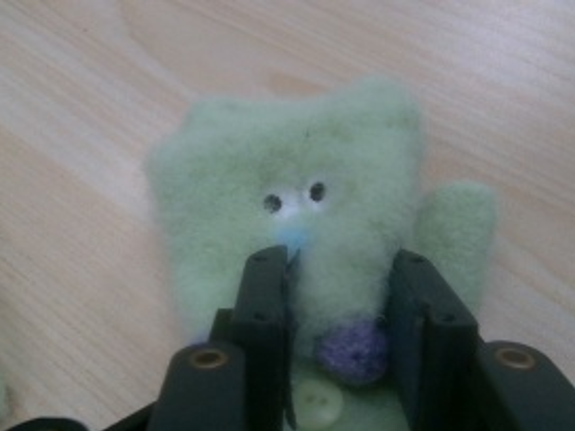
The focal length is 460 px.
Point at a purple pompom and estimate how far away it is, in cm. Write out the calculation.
Pixel: (351, 349)
Edges: (332, 373), (381, 332)
Apparent size = sqrt((381 - 332)**2 + (373 - 332)**2) = 64 px
True size ~ 1.2 cm
Depth = focal length * true size / apparent size = 460 * 1.2 / 64 = 8.6 cm
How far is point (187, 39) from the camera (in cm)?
16.2
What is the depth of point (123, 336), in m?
0.12
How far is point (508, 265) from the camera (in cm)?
12.0
